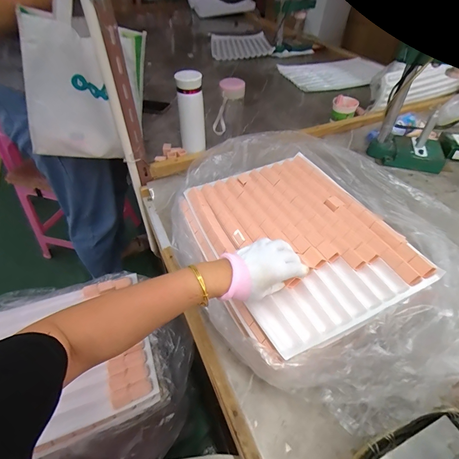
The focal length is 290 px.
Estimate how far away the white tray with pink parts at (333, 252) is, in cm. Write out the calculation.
Opposite edges: (247, 333), (416, 249)
True size ≈ 35.0 cm
Size in the image = √((416 − 247)² + (333 − 249)²) = 189 px
Depth = focal length × true size / size in the image = 290 × 35.0 / 189 = 53.7 cm
